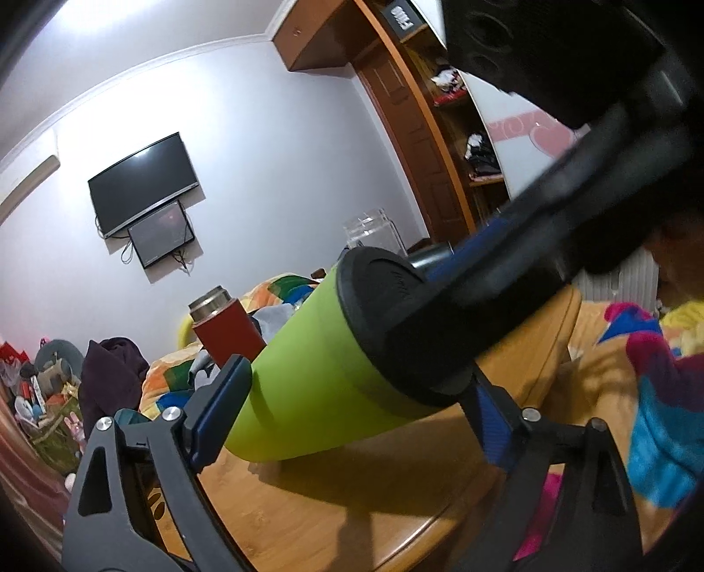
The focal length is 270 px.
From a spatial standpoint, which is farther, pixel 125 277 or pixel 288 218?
pixel 288 218

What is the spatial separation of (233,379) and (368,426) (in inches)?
2.19

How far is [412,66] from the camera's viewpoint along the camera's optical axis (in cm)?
113.5

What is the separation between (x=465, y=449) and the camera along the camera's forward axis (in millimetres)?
117

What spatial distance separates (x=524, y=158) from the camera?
3.284 ft

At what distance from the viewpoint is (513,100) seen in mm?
865

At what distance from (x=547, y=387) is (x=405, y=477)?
0.10m

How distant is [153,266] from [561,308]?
188.2 centimetres

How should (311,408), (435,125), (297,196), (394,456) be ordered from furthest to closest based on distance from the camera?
1. (297,196)
2. (435,125)
3. (394,456)
4. (311,408)

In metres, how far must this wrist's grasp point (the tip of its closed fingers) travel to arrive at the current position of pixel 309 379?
0.05

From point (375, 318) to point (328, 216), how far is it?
6.814ft

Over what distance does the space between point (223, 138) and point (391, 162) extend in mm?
1561

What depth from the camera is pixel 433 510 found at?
9.1 centimetres

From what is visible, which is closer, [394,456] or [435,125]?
[394,456]

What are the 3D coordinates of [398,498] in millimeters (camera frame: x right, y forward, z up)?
(24, 106, -111)

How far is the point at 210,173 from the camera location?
1.54m

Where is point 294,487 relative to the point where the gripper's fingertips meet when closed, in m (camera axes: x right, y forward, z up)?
(-0.038, 0.007, -0.099)

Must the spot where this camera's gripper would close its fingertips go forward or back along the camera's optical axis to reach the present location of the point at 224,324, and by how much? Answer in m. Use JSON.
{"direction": "forward", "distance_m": 0.111}

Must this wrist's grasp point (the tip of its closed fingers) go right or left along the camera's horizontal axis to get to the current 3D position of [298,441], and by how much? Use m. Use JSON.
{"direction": "left", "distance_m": 0.023}

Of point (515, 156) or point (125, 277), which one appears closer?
point (515, 156)

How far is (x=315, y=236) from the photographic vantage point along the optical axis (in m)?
2.02

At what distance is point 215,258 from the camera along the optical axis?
1616 millimetres

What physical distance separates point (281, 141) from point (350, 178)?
66.8cm

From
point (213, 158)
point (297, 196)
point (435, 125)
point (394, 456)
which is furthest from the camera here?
point (297, 196)

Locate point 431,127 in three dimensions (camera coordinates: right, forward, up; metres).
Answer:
(0.431, 1.255, 0.856)

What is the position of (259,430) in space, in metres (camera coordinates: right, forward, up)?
(-0.046, 0.113, -0.072)

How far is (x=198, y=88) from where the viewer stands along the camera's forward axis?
4.522ft
